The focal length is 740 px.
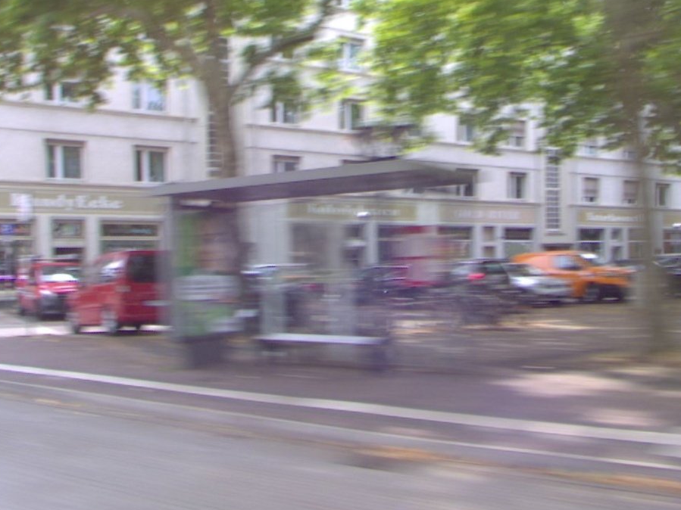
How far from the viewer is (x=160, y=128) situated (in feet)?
108

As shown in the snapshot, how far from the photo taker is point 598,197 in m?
47.9

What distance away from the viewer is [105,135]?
31.6 meters

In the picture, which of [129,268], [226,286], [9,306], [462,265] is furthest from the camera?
[9,306]

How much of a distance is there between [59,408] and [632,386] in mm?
6575

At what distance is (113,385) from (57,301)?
53.0 feet

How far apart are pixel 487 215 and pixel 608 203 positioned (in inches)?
420

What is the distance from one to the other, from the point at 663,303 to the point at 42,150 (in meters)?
26.8

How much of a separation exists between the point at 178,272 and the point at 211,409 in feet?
9.81

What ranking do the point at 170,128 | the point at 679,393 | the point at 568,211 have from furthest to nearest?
the point at 568,211
the point at 170,128
the point at 679,393

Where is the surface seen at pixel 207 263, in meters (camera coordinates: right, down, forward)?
(-1.92, 0.13, 10.85)

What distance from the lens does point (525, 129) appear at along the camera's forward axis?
146 feet

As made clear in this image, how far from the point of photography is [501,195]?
142 ft

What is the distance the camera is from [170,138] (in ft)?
108

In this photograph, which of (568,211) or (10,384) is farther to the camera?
(568,211)

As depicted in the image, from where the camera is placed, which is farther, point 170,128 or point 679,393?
point 170,128

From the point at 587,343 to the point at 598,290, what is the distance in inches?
459

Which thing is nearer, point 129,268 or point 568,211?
point 129,268

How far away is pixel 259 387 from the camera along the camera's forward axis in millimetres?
9015

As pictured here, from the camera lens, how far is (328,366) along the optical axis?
34.2 ft

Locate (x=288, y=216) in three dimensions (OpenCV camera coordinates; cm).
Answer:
(-244, -177, 3599)

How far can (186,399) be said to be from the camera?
8.32 m

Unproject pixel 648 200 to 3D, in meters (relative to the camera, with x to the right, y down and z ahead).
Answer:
(3.97, -0.68, 9.50)
